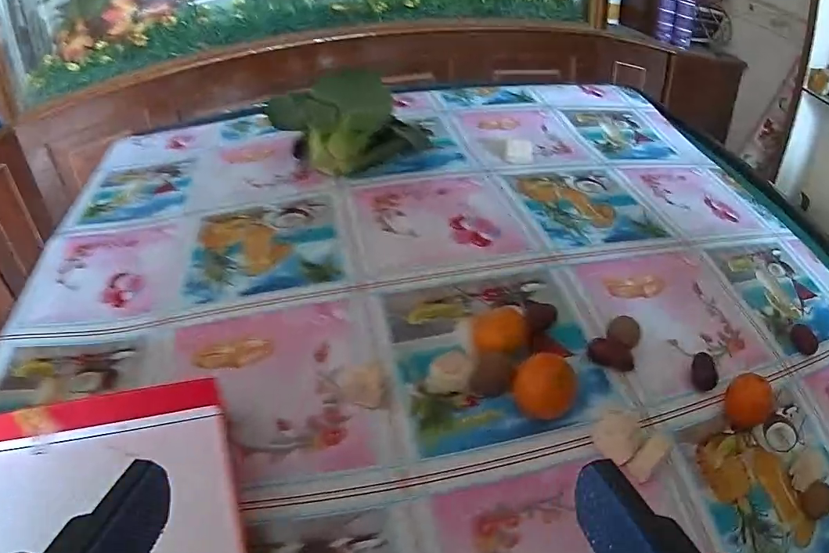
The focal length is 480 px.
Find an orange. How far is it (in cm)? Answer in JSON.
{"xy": [542, 387], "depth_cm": 23.3}
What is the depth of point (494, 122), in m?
0.52
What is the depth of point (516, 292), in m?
0.32
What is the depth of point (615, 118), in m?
0.53
